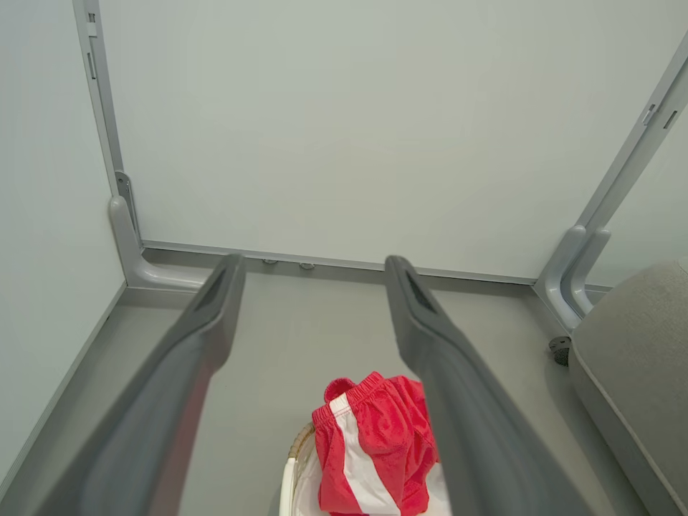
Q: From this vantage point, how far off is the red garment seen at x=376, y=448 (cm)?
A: 38.8 centimetres
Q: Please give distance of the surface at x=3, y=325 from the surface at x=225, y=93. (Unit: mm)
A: 462 millimetres
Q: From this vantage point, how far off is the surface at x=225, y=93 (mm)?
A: 571 millimetres
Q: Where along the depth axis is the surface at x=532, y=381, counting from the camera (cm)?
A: 74.5 centimetres
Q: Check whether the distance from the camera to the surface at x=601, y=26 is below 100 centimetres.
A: yes
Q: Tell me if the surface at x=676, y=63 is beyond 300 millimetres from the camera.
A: yes
